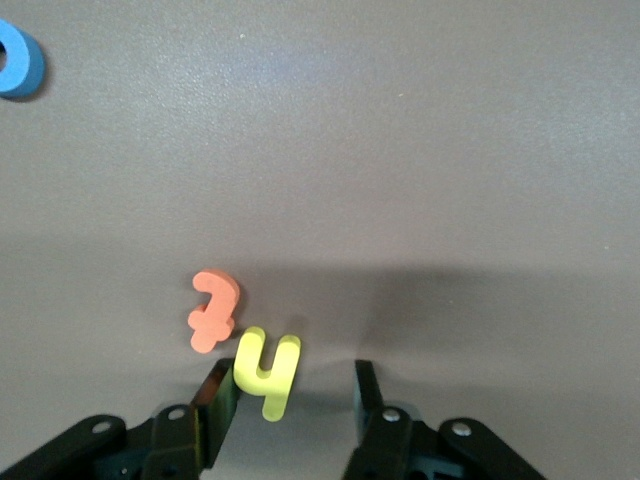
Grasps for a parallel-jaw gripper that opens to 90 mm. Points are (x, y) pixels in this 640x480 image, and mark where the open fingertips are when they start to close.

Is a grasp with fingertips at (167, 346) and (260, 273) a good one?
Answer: Yes

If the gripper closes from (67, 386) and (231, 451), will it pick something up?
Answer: No

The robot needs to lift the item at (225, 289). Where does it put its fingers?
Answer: [[173, 311], [318, 370]]

